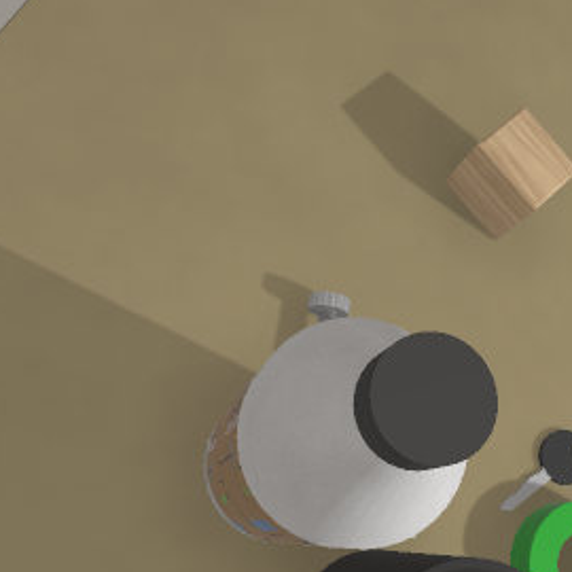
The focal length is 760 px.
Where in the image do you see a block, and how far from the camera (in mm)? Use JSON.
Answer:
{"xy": [511, 172], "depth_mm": 355}

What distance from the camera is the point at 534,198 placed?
35.4cm

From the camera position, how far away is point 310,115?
15.43 inches

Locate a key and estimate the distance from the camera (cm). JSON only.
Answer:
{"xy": [553, 465], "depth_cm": 35.7}

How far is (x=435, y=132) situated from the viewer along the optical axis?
15.90 inches

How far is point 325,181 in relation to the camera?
0.383m

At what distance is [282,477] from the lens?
0.197 metres

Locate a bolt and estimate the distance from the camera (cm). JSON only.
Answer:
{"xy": [329, 306], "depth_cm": 34.3}

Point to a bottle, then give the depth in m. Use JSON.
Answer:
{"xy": [325, 448], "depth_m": 0.185}

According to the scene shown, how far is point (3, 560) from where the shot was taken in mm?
303

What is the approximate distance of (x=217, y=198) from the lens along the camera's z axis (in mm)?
369
